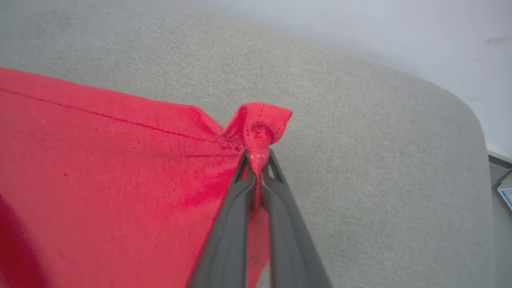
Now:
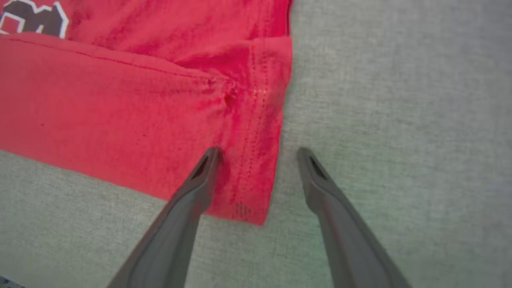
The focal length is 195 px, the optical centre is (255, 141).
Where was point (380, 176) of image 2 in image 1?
out of view
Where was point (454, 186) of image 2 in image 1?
out of view
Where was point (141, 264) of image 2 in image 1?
on the gripper
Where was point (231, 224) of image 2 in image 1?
out of view
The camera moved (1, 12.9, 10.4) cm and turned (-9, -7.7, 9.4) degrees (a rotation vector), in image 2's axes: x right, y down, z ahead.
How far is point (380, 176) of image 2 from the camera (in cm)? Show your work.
In image 1: out of view, so can't triangulate
Estimated depth ≈ 9.8 cm
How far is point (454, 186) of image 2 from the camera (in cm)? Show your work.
In image 1: out of view, so can't triangulate
Estimated depth ≈ 9.5 cm
